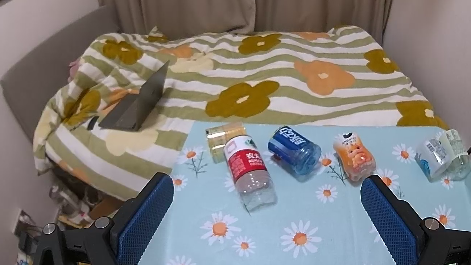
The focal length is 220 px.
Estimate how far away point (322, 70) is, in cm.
106.8
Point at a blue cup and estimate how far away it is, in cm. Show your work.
Pixel: (294, 151)
Endpoints: (275, 131), (316, 168)
Size in pixels = √((316 − 275)² + (168 − 131)²) = 55 px
Actual size ≈ 10.7 cm
Distance from the camera = focal length × actual size / size in pixels = 220 × 10.7 / 55 = 42.8 cm
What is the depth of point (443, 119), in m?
0.867
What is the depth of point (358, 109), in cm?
74.5
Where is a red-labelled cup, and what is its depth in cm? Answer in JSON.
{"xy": [249, 174], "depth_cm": 35.6}
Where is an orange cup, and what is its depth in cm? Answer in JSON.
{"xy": [355, 160], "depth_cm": 37.5}
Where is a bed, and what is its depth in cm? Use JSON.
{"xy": [270, 78], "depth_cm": 97.6}
